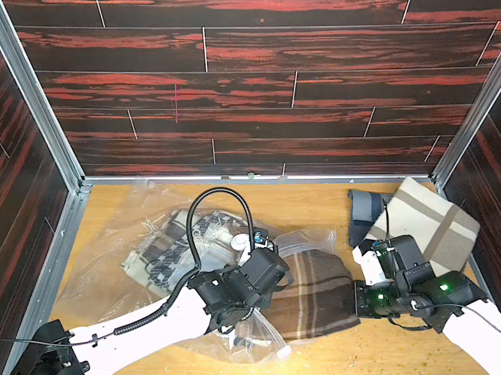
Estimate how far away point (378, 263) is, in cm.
64.4
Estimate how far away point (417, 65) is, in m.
0.946
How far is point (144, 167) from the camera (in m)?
1.226
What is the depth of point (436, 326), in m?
0.542
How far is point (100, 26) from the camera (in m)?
0.864
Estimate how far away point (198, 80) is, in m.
0.966
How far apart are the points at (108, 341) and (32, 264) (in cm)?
69.1
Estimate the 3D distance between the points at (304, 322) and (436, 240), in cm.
45.9
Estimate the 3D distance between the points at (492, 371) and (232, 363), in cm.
49.8
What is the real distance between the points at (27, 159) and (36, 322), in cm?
42.2
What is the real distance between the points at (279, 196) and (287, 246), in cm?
38.2
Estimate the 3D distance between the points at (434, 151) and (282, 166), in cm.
47.3
